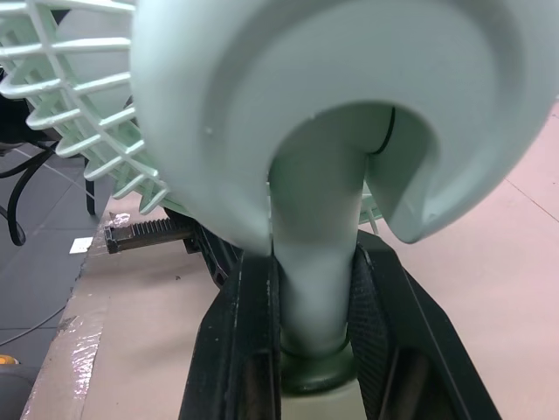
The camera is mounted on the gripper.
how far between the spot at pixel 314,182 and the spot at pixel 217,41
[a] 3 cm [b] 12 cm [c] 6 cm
a
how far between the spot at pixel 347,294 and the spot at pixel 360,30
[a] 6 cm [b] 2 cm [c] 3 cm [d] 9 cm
a
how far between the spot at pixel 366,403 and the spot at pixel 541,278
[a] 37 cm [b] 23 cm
b
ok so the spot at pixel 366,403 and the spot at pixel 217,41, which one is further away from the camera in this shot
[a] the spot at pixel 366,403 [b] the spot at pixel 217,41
a
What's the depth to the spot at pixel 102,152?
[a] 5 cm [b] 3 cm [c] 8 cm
c
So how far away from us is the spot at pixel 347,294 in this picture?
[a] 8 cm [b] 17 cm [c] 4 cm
a
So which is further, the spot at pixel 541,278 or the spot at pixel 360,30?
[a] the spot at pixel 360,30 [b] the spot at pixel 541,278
b
